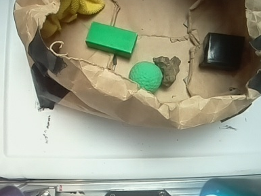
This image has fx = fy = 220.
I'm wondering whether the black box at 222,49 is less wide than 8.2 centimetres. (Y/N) Y
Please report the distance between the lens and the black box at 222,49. 27.0 centimetres
